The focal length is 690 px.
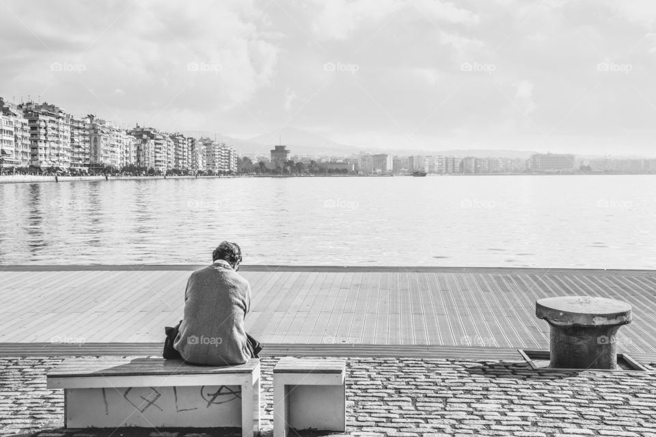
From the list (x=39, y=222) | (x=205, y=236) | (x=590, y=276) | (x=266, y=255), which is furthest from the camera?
(x=39, y=222)

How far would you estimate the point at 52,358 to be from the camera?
7.28 meters

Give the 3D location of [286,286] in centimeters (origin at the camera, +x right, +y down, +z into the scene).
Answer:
(-72, 119, 1203)

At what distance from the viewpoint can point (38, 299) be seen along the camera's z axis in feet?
35.8

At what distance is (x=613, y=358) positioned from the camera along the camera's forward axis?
674 centimetres

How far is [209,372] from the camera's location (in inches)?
194

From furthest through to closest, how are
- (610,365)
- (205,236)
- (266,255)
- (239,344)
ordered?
(205,236), (266,255), (610,365), (239,344)

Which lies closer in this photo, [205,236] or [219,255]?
[219,255]

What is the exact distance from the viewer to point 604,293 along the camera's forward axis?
449 inches

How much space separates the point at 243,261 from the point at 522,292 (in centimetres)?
1394

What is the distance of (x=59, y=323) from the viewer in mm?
9086

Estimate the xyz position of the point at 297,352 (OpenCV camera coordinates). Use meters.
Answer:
(-0.33, 1.46, 7.50)

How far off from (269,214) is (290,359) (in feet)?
158

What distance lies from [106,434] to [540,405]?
3.39 m

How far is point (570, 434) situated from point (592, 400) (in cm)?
89

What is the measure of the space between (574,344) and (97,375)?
175 inches

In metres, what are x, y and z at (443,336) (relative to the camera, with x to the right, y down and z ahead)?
(1.39, 1.41, 8.27)

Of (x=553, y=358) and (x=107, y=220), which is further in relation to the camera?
(x=107, y=220)

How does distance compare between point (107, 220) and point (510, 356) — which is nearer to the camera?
point (510, 356)

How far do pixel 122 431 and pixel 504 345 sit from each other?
4.46m

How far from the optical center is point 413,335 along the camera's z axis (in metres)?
8.31

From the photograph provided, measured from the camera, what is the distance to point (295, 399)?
5.14 m

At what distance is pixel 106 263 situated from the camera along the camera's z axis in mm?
22672
